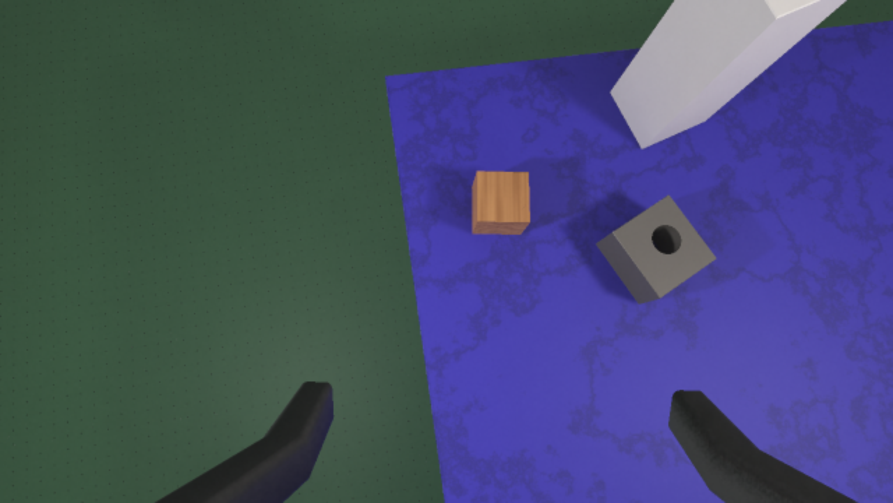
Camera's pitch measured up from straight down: 12 degrees
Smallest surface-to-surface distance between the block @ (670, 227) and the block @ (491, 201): 0.07m
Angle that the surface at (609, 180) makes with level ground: 0 degrees
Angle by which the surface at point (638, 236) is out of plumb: 90 degrees
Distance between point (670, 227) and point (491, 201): 0.15m
